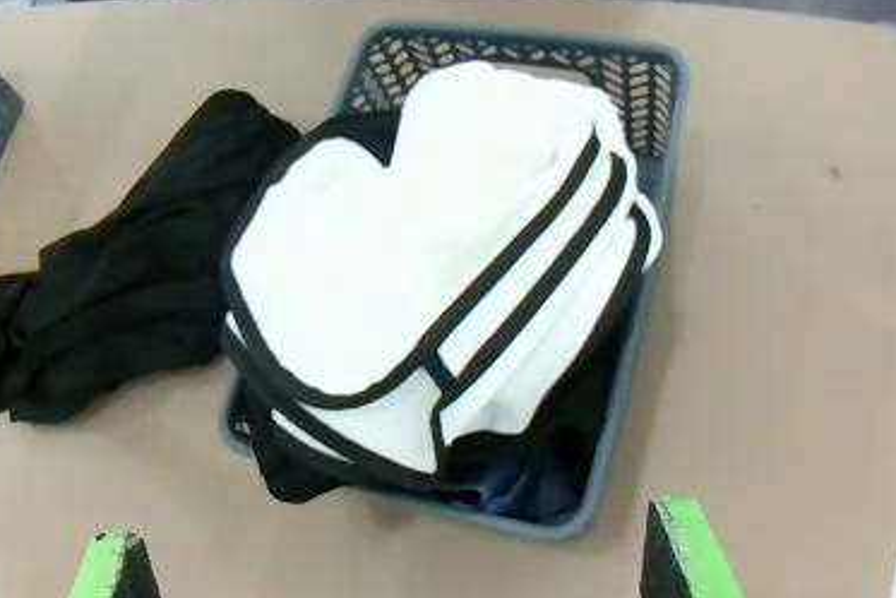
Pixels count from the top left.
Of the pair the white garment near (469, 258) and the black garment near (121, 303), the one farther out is the black garment.
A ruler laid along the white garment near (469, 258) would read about twenty-two centimetres.
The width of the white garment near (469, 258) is fifteen centimetres.
